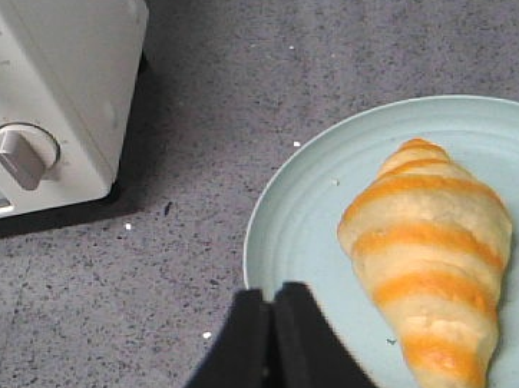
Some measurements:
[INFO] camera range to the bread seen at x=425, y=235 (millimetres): 325
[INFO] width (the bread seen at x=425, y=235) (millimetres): 74
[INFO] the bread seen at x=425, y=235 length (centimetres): 11.2
